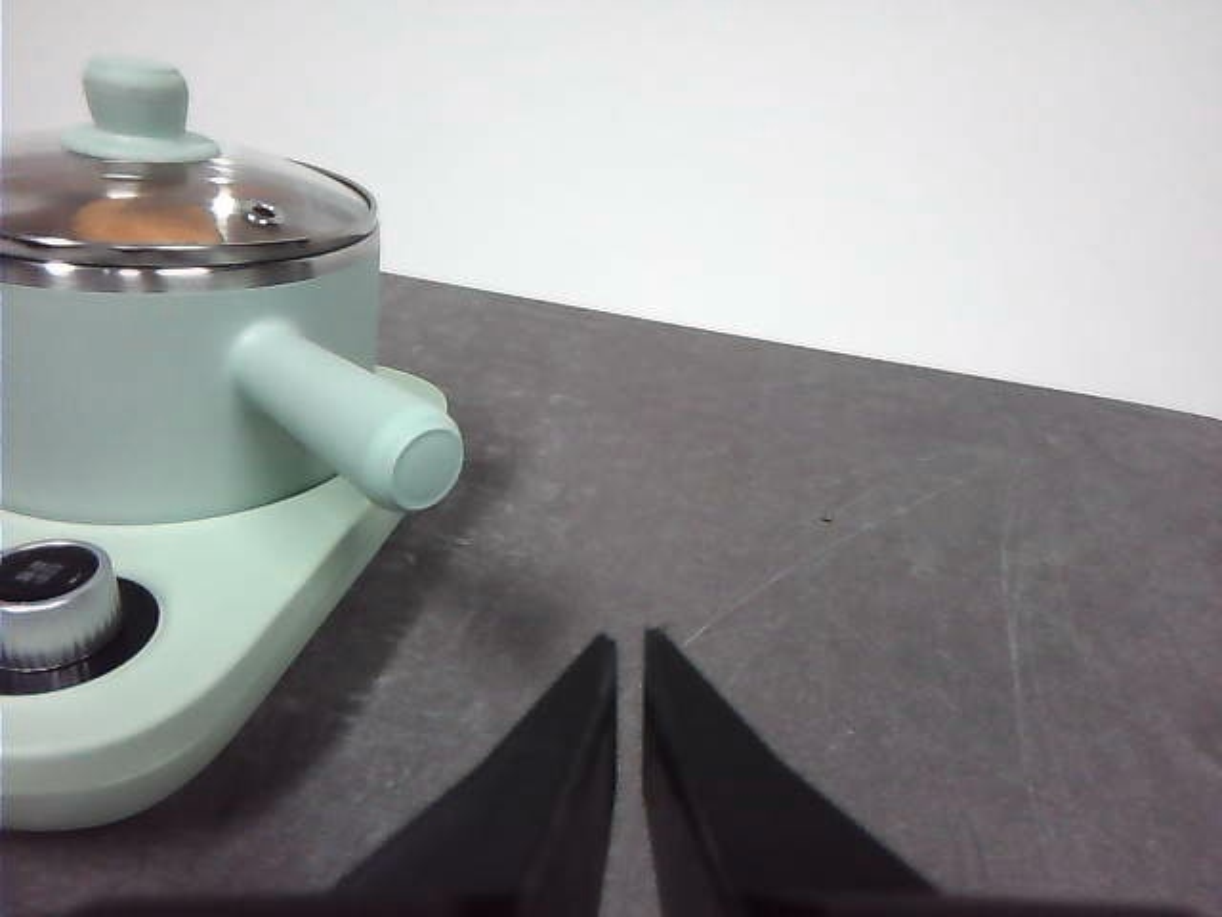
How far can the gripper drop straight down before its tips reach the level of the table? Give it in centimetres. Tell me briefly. I'd estimate 14.1 centimetres.
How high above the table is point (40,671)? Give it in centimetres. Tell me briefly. It's 5.6 centimetres up.
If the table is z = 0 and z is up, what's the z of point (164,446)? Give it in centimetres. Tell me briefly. Its height is 8.3 centimetres.
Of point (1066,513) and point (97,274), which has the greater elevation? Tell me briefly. It's point (97,274).
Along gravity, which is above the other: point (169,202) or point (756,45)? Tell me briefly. Point (756,45) is higher.
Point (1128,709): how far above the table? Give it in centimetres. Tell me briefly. Its height is 0.0 centimetres.
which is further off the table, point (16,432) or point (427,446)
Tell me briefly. Point (427,446) is higher.
